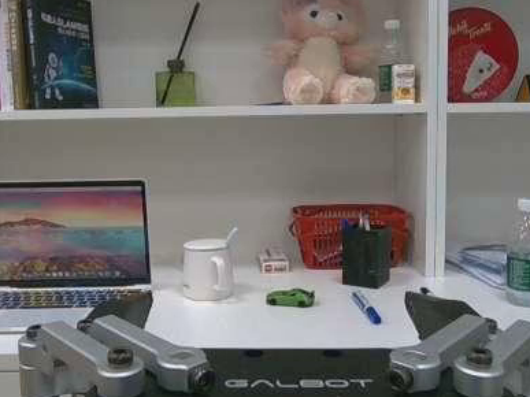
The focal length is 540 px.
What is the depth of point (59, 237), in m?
0.98
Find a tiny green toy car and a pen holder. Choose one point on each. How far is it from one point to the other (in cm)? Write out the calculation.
Tiny green toy car: at (285, 297), depth ≈ 91.1 cm
Pen holder: at (364, 247), depth ≈ 99.8 cm
Difference in the image plane ≈ 17.1 cm
Depth difference = 99.8 - 91.1 = 8.7 cm
Total distance = √(difference in the image plane² + depth difference²) = √(17.1² + 8.7²) = 19.2 cm
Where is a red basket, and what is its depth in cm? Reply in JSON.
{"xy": [317, 226], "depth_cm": 112.3}
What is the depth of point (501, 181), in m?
1.29
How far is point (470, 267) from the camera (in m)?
1.07
